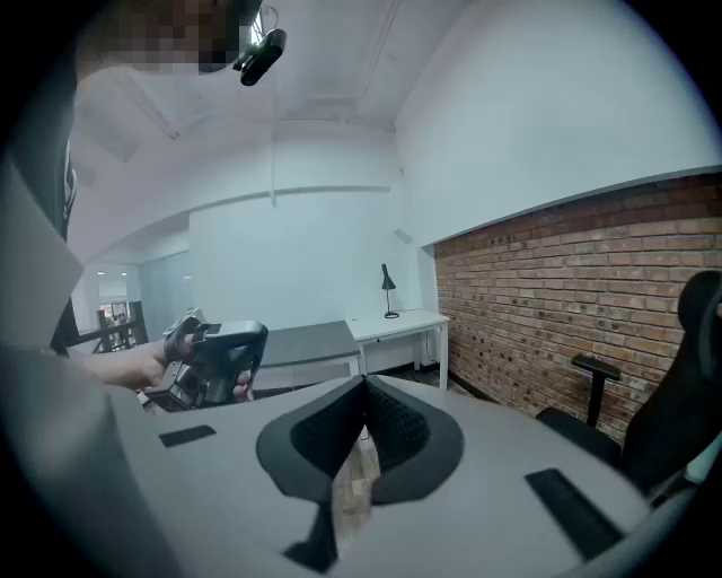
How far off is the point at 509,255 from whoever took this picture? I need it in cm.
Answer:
84.5 cm
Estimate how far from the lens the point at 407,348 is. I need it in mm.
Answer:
1782 mm
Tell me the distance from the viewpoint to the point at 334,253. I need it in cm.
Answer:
156.4 cm
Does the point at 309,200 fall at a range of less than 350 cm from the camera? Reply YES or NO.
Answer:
YES
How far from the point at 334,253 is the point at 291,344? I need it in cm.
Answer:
90.6 cm
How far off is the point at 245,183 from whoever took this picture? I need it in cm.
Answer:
127.9 cm
